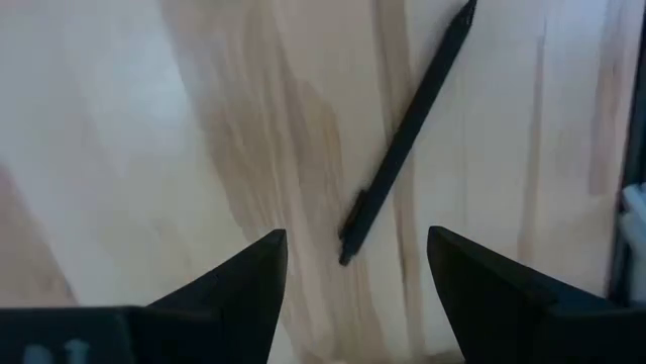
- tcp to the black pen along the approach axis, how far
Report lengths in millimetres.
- Looking down the gripper's axis, the fingertips are behind the black pen by 65 mm.
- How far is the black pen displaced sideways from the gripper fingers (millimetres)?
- Taken left-right from the claw, the black pen is located 13 mm to the right.
